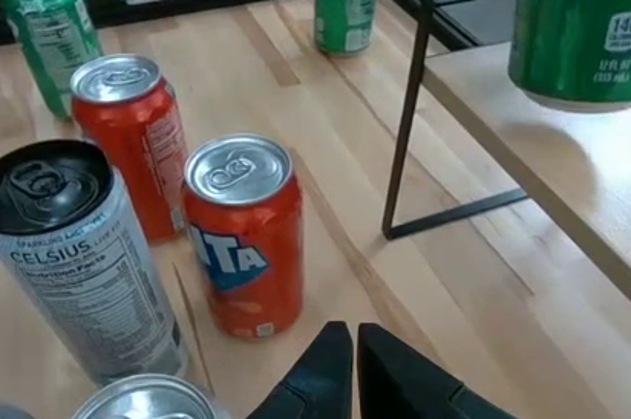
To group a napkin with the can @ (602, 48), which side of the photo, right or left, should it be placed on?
right
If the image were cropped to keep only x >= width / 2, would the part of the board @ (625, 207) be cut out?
no
